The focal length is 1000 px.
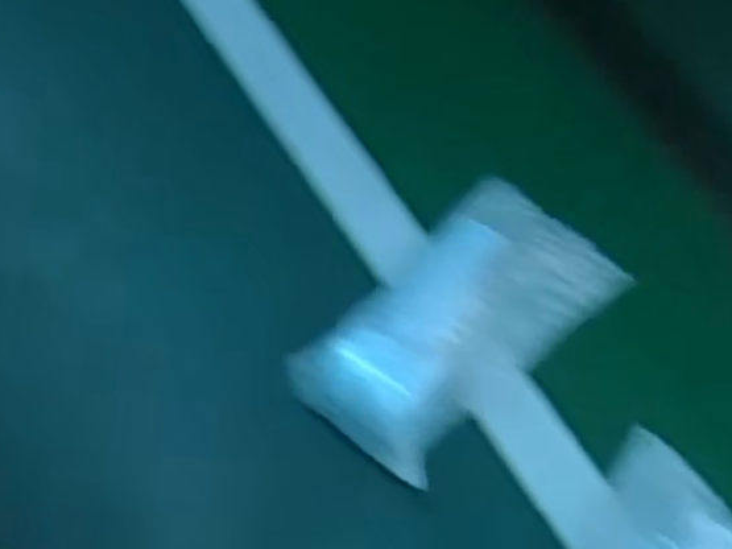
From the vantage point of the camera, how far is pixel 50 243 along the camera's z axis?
0.858 metres

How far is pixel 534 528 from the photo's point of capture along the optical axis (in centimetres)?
57.7

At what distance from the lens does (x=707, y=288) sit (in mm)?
608

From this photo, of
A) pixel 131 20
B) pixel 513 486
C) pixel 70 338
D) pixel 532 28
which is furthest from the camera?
pixel 532 28

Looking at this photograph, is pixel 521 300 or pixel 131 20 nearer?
pixel 521 300

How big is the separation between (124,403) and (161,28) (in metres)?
0.353

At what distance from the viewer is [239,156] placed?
0.786 metres

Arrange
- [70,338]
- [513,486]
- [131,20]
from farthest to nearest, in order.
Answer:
[70,338] → [131,20] → [513,486]

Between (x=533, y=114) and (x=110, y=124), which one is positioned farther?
(x=533, y=114)

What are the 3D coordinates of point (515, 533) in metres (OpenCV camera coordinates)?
(0.087, 0.152, 0.590)

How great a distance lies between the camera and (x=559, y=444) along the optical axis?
0.587m

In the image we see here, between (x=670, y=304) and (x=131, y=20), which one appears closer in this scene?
(x=670, y=304)

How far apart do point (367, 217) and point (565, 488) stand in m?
0.227

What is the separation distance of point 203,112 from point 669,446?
0.435m

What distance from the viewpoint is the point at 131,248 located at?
0.853 metres

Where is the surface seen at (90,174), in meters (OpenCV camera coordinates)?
(-0.233, -0.084, 0.844)

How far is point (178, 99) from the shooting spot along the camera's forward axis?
2.614 ft

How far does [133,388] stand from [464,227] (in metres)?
0.415

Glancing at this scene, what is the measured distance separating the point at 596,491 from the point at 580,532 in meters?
0.026

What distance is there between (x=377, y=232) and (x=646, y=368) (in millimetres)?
197

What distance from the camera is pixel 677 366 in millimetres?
593

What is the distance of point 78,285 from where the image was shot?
876mm

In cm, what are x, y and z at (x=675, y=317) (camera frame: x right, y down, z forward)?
(18.6, 2.6, 60.5)
